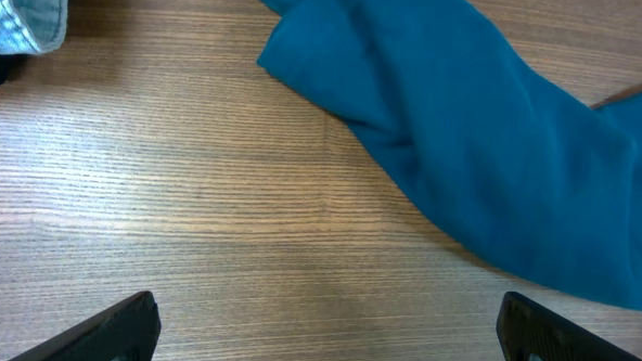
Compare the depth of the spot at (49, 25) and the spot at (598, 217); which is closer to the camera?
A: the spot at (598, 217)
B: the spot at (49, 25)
B
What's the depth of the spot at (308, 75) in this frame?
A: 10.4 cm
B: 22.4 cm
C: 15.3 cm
B
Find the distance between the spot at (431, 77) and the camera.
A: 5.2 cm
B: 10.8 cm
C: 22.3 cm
C
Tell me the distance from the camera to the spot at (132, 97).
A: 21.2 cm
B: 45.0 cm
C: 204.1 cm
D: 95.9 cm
A
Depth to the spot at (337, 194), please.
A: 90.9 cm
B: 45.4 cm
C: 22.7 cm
C
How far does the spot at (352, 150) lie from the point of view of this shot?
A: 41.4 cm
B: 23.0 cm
B
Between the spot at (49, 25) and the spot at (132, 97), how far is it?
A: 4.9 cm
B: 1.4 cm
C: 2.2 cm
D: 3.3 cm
A
